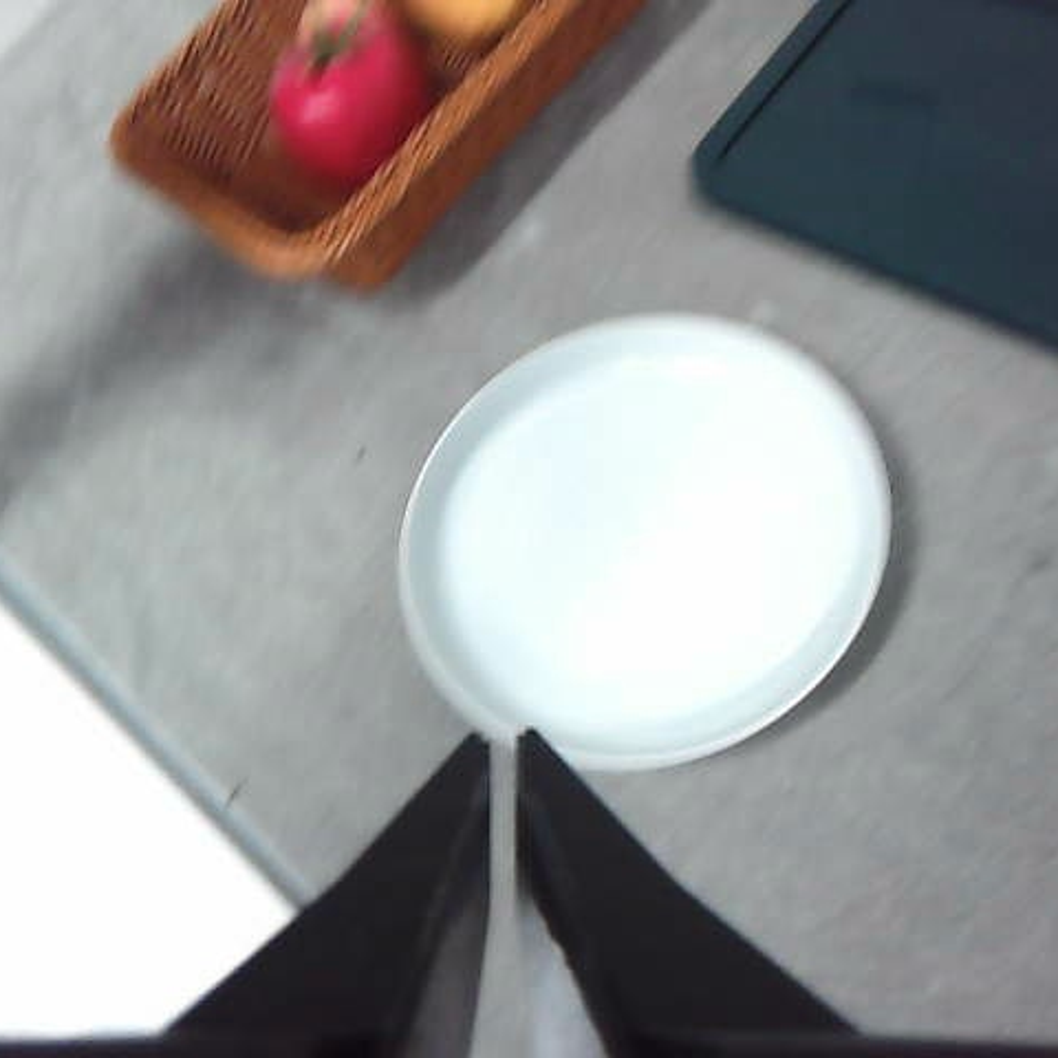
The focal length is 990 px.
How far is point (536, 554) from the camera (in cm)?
39.9
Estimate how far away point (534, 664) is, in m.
0.381
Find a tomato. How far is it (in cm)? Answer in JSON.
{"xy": [351, 89], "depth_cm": 45.4}
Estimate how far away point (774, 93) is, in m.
0.453
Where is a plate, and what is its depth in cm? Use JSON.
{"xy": [649, 519], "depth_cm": 38.9}
